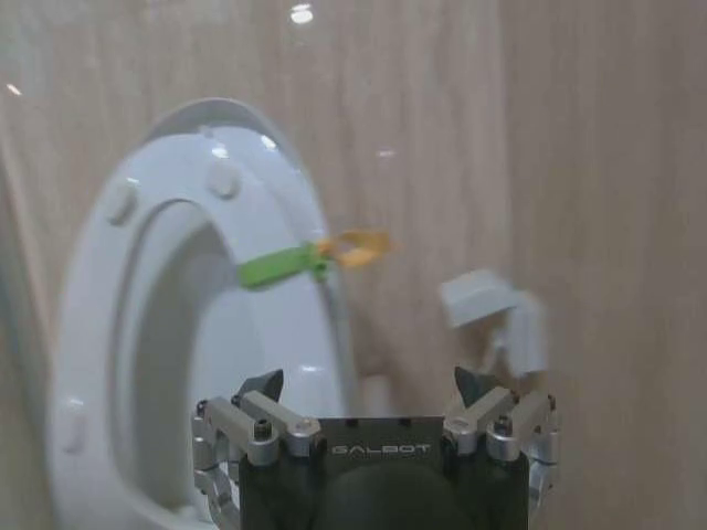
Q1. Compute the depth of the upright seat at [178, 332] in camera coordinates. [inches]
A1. Approx. 19.6 in

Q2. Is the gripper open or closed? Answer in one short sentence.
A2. The gripper is open.

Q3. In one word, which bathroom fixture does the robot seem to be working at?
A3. Toilet

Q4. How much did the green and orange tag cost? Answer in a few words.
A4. Can't tell from the photo.

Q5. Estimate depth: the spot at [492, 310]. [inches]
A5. Approx. 23.7 in

